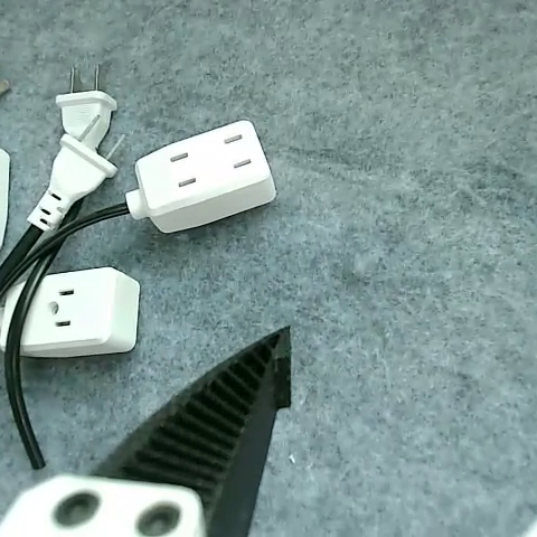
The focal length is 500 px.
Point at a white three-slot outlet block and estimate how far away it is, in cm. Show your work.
Position in the image: (203, 177)
Endpoints: (135, 201), (265, 158)
Size in pixels = √((265 - 135)² + (201 - 158)²) = 137 px
Real size ≈ 5.1 cm
Depth = focal length · real size / size in pixels = 500 · 5.1 / 137 = 18.6 cm
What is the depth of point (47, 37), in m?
0.25
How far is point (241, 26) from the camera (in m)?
0.23
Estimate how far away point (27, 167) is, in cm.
22.8
